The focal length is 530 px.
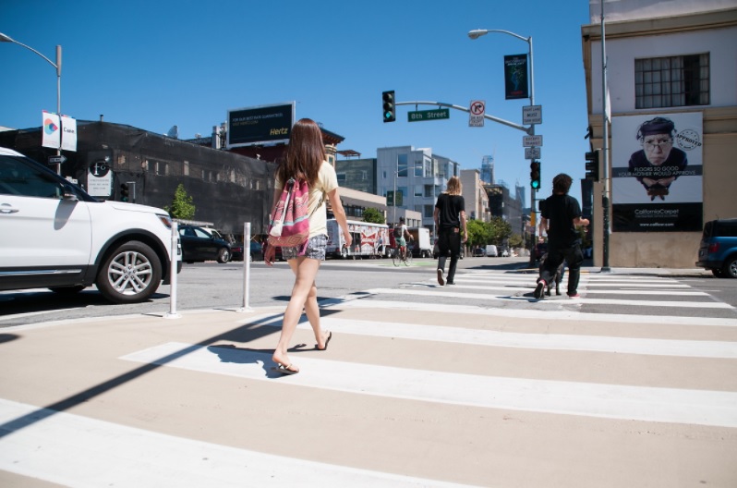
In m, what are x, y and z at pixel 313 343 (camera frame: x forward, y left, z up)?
(4.71, 0.49, -0.88)

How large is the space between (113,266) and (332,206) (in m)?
3.77

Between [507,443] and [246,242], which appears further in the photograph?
[246,242]

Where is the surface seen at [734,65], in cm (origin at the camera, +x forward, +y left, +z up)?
(1986, -1370, 669)

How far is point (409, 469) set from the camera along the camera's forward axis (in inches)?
96.8

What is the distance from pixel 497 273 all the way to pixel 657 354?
10299 mm

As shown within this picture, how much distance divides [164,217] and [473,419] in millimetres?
5533

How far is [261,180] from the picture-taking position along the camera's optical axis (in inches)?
2197

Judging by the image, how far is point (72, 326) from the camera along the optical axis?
17.1 ft

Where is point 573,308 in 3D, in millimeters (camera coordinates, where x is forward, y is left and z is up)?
(6660, -2578, -805)

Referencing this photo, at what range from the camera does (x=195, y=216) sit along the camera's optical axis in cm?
4694

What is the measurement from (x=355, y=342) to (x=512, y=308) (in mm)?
2722

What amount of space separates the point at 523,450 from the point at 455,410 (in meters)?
0.57

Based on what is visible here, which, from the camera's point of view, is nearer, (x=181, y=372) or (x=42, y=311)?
(x=181, y=372)

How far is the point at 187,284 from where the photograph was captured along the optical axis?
9.93 m

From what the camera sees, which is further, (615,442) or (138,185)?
(138,185)

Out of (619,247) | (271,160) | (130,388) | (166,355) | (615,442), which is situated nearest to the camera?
(615,442)

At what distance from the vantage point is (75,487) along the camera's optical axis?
7.59ft

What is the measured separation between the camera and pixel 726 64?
65.5 feet

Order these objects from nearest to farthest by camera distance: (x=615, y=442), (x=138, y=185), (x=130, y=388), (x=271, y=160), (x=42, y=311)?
(x=615, y=442) < (x=130, y=388) < (x=42, y=311) < (x=138, y=185) < (x=271, y=160)

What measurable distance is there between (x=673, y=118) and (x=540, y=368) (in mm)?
20071

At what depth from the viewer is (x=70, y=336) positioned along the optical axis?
4.79 m

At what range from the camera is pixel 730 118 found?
19938 mm
